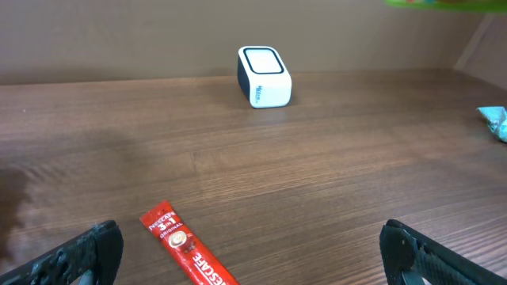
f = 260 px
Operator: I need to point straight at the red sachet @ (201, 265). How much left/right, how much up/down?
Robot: 4.8 centimetres to the left / 13.6 centimetres down.
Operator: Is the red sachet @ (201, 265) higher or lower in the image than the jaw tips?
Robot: Lower.
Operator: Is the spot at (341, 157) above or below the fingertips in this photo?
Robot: Above.
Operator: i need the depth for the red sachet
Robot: About 23.9 centimetres.
